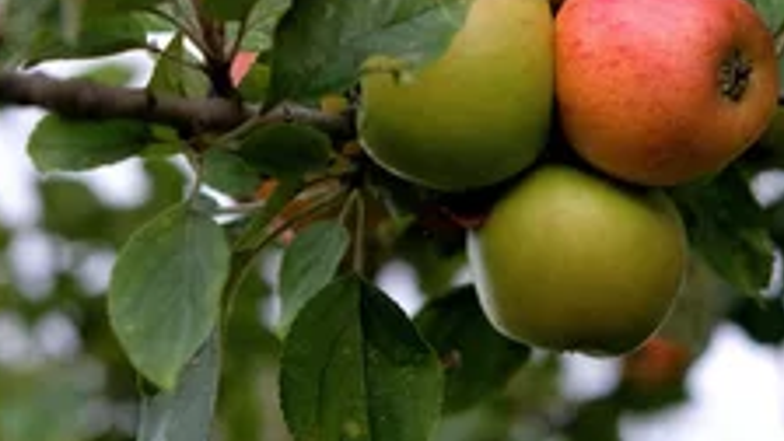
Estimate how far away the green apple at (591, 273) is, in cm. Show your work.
Edges: (468, 261), (688, 261)
Physical size ≈ 8.5 cm
Apparent size = 688 - 468 = 220 px
Focal length ≈ 2130 px
Distance = focal length × physical size / apparent size = 2130 × 8.5 / 220 = 82.3 cm
